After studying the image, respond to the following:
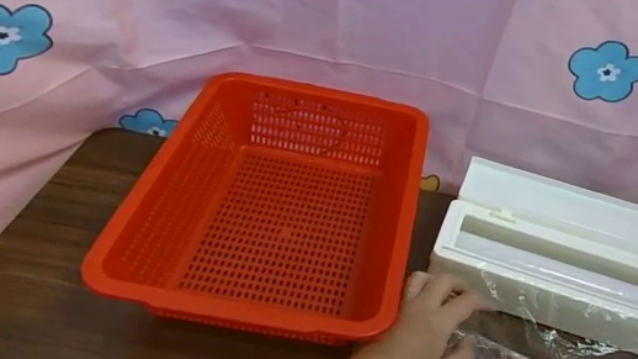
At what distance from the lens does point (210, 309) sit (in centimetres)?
50.2

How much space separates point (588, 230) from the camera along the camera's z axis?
62.5 centimetres

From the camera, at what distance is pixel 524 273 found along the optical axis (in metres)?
0.576

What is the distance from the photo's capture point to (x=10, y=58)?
0.586 metres

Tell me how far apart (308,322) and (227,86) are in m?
0.353

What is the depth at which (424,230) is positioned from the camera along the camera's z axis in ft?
2.584

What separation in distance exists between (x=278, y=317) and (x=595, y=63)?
16.64 inches

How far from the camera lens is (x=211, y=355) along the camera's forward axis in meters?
0.578

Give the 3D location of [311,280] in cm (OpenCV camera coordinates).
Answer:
(-0.6, 12.1, 64.9)

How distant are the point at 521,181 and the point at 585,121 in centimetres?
10.8

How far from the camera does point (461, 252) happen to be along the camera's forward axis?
59.6 centimetres

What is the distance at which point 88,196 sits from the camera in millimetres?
742

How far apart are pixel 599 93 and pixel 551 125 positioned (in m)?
0.076

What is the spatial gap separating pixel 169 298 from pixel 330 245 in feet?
0.729

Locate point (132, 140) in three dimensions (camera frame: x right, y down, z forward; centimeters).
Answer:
(-23.9, -5.8, 82.9)

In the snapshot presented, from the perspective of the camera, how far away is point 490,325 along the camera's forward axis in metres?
0.580

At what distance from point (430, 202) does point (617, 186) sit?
243 mm

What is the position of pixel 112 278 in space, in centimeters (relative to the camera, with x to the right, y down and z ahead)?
(-16.6, 9.0, 52.3)
